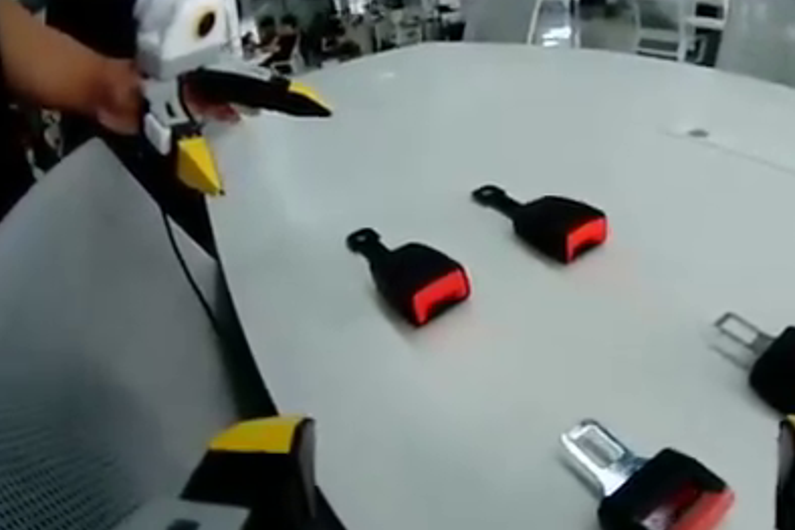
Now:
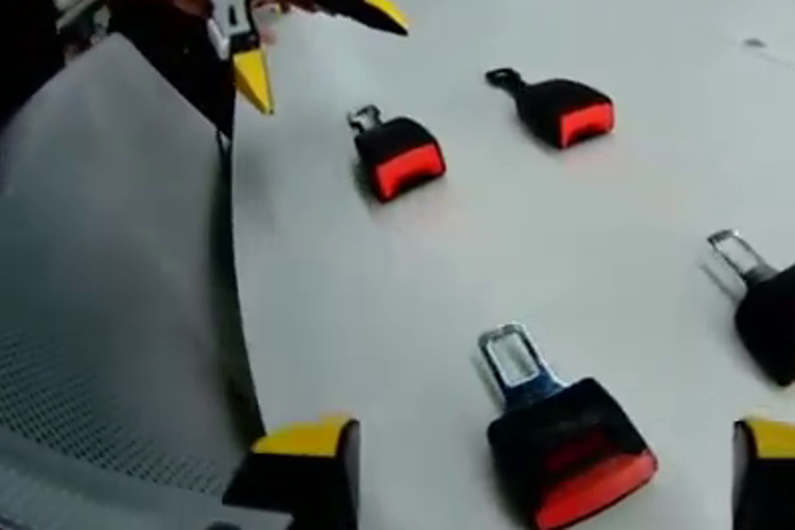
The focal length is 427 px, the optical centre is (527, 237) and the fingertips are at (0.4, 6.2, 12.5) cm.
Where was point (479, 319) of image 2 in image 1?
[550, 422]
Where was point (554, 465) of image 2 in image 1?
[658, 521]
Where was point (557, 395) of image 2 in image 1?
[645, 467]
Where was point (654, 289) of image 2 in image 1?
[681, 371]
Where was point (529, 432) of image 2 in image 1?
[631, 500]
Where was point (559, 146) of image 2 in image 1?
[565, 260]
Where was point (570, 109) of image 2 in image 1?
[572, 227]
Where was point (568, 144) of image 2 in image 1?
[572, 257]
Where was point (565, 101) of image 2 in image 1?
[564, 219]
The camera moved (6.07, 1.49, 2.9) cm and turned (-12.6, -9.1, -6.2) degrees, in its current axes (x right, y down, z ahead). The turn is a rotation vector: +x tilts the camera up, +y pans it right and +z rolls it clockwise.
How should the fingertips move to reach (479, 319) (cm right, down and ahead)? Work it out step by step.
Same point in image 1: (550, 422)
Lens distortion: small
With the camera's turn undone = (550, 422) rotated by (12.6, 9.1, 6.2) degrees = (601, 326)
Shift in x = 601 - 479 = 122 px
Pixels from centre = 601 - 527 = 74 px
Depth = (focal length * move right - pixels from centre * move ahead) / shift = (427 * 6.07 - 74 * 2.9) / 122 = (2591.89 - 214.6) / 122 = 2377.29 / 122 = 19.5 cm
Right of the camera = (x - centre x) * depth / focal length = (479 - 527) * 19.5 / 427 = -2.2 cm
Down from the camera = (y - centre y) * depth / focal length = (319 - 237) * 19.5 / 427 = 3.7 cm
From the fingertips = (right, down, depth) - fingertips = (-2.2, 3.7, 19.5) - (0.4, 6.2, 12.5) = (-2.6, -2.5, 7.0) cm
Is that point where the fingertips would close? no
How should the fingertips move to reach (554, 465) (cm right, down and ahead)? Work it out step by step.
Same point in image 1: (658, 521)
Lens distortion: too large to triangulate
Depth by eye: about 12.4 cm
Right of the camera: about 0.9 cm
Down from the camera: about 7.4 cm
From the fingertips = (right, down, depth) - fingertips = (0.9, 7.4, 12.4) - (0.4, 6.2, 12.5) = (0.5, 1.2, -0.1) cm
Is that point where the fingertips would close? maybe
